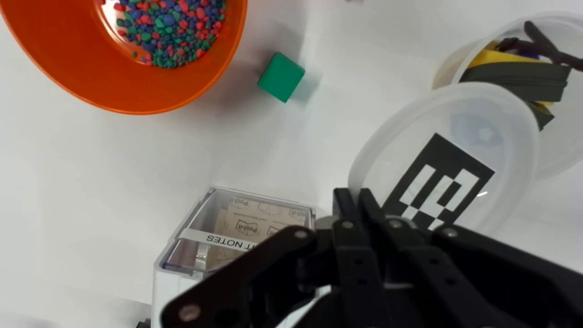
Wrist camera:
Input: Please give distance of the orange bowl at pixel x=68, y=59 from pixel x=181, y=161.
A. 6.6 cm
B. 24.9 cm
C. 12.8 cm
Output: C. 12.8 cm
Input: Could you tell me how far apart the round translucent lid at pixel x=496, y=191 and pixel x=179, y=125 really are?
A. 27.2 cm
B. 17.9 cm
C. 11.8 cm
D. 41.4 cm
Output: A. 27.2 cm
Input: Quick one: depth of the orange bowl at pixel x=68, y=59?
A. 26.7 cm
B. 18.6 cm
C. 38.5 cm
Output: A. 26.7 cm
Input: please estimate depth for the round translucent lid at pixel x=496, y=191
A. 10.7 cm
B. 34.9 cm
C. 19.4 cm
D. 6.0 cm
Output: C. 19.4 cm
